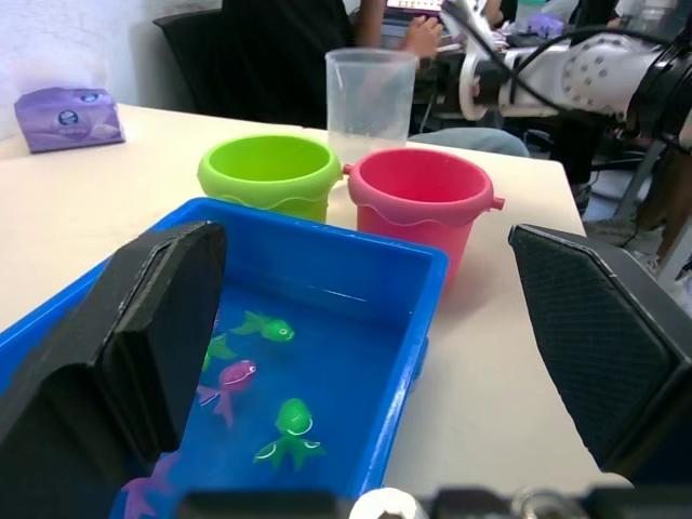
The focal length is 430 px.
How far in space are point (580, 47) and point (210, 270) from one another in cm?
39.4

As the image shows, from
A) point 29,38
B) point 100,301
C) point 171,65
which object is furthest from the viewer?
point 171,65

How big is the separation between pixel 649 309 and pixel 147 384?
0.243 ft

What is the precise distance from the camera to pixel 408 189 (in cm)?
40.2

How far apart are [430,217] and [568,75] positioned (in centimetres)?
18.7

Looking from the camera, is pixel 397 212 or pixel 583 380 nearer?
pixel 583 380

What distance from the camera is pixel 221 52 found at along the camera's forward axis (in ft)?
2.968

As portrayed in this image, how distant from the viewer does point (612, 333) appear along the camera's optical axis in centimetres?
6.5

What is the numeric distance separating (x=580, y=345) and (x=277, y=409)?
0.639ft

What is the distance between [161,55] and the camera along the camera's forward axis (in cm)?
88.7

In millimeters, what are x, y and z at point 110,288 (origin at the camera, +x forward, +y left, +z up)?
(63, 35, -5)

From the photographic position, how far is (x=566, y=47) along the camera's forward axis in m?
0.360

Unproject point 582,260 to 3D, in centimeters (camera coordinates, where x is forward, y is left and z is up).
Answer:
(7.2, -4.1, 0.0)

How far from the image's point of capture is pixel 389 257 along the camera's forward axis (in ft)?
0.924

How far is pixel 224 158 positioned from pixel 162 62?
66.4 cm

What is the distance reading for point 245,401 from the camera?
0.789ft

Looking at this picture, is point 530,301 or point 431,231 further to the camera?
point 431,231

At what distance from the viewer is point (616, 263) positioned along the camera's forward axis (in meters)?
0.069

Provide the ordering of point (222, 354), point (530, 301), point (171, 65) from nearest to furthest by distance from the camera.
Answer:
point (530, 301), point (222, 354), point (171, 65)

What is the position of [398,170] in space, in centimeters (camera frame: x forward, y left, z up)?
(39.5, -5.2, 8.2)

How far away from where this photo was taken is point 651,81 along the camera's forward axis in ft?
1.041

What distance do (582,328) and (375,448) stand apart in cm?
11.2

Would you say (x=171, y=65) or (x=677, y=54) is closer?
(x=677, y=54)
